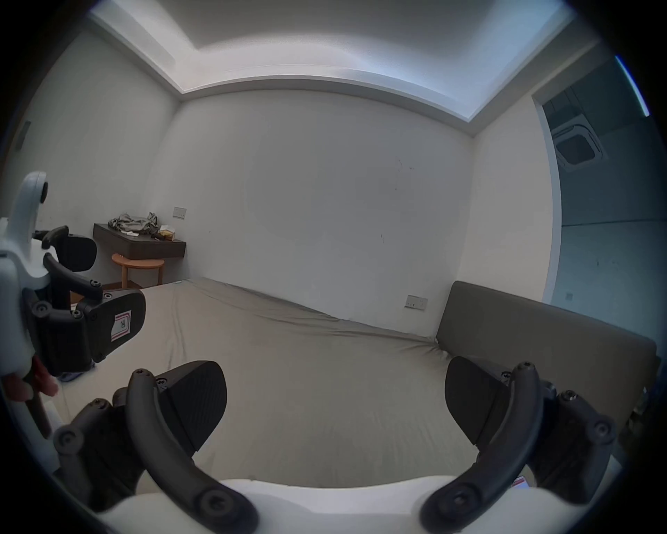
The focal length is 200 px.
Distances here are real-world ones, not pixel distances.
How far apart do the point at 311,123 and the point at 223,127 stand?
0.86 m

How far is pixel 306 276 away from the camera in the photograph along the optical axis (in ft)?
4.69

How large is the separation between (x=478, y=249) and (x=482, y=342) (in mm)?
663

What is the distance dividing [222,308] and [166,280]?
110.5 cm

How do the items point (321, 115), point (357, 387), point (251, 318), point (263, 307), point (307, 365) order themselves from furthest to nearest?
point (321, 115) > point (263, 307) > point (251, 318) > point (307, 365) > point (357, 387)

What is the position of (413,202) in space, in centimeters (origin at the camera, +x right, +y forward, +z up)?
(60.8, 135.9, 48.9)

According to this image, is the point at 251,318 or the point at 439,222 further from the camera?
the point at 439,222

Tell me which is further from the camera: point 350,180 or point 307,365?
point 350,180

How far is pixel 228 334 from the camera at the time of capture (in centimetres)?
78.0

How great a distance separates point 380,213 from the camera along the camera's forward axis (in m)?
1.38

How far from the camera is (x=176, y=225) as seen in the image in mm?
1448

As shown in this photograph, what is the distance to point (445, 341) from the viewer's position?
1222 mm

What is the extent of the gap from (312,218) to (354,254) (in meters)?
0.40

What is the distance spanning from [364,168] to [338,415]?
1491 millimetres

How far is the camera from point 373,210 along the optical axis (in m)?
1.38

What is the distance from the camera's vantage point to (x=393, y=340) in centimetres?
122.5

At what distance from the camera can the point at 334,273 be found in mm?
1420

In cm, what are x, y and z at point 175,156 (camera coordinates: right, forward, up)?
(-163.6, 140.0, 115.3)

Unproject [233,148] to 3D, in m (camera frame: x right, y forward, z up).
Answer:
(-0.869, 1.382, 1.032)

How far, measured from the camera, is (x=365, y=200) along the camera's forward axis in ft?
4.52

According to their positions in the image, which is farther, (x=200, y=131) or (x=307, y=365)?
(x=200, y=131)

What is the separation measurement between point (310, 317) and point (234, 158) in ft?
4.75

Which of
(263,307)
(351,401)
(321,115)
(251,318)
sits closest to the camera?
(351,401)
